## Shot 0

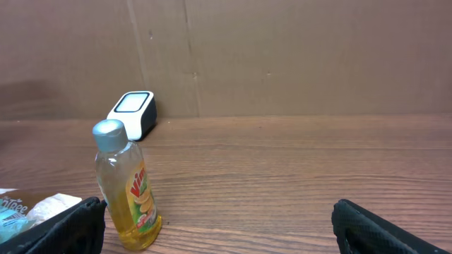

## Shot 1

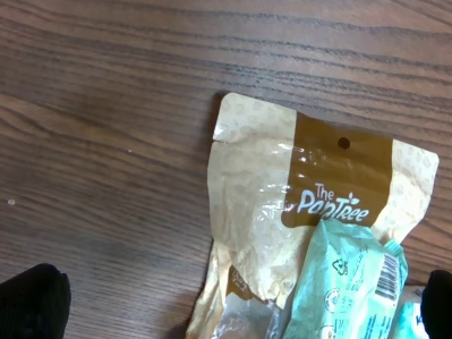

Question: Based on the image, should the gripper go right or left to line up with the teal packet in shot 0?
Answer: left

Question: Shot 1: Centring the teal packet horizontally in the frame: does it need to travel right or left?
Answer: left

